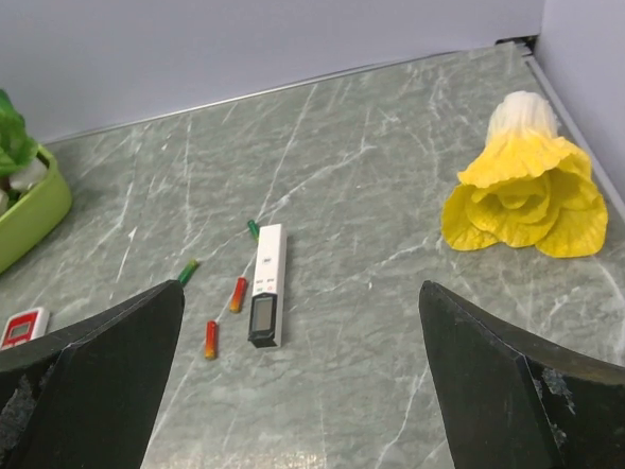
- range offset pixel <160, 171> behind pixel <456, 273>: 0.254 m
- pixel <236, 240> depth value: 0.548 m
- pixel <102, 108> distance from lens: 0.823 m
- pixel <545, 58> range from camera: 0.641 m
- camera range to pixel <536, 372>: 0.071 m
